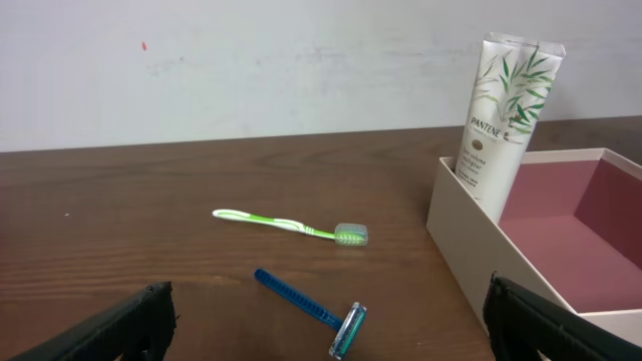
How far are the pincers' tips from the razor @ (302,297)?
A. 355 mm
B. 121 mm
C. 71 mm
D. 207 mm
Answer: D. 207 mm
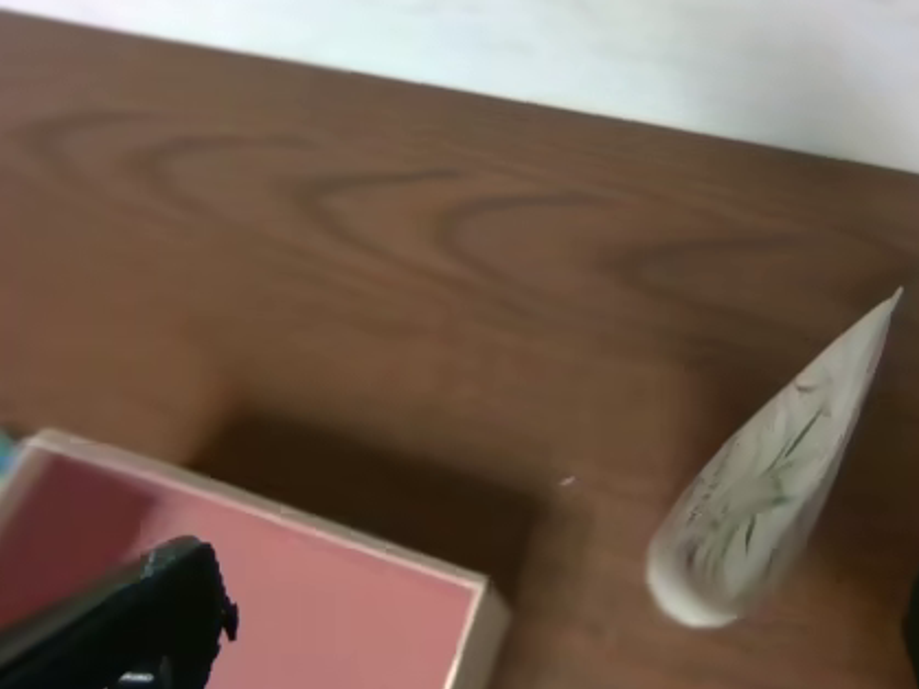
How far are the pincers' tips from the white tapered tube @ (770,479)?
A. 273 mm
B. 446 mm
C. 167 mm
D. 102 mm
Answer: D. 102 mm
